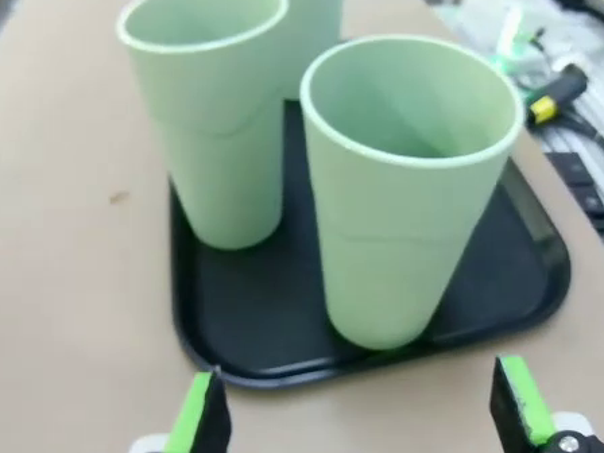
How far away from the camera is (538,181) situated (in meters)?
0.366

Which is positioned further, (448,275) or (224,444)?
(448,275)

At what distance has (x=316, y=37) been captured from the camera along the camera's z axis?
0.376m

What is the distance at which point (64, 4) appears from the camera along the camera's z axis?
0.627 meters

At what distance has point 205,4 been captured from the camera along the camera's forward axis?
0.857 ft

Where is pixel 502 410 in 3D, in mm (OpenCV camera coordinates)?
(52, 49, 116)

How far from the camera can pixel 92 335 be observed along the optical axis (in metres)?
0.292

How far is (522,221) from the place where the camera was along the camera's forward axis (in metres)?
0.337

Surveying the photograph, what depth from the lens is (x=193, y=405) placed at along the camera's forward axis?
11.5 centimetres

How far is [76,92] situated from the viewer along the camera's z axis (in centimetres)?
46.7

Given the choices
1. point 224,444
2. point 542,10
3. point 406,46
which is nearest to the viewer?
point 224,444

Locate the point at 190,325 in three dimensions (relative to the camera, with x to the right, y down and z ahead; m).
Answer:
(-0.068, 0.060, 0.290)

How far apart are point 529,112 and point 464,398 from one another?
1.535 ft

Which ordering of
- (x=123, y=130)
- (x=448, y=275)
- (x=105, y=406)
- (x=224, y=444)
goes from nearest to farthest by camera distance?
(x=224, y=444), (x=448, y=275), (x=105, y=406), (x=123, y=130)

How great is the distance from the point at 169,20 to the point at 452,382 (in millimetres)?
263

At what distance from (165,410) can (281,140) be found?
17.0cm

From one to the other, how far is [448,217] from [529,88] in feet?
1.852

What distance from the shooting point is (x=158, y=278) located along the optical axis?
12.60 inches

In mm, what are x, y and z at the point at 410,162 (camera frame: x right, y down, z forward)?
(35, -21, 155)

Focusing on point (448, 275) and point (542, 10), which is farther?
point (542, 10)

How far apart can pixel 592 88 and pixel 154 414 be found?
2.593ft

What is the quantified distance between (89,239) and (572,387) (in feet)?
1.129

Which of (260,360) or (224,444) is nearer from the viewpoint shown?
(224,444)
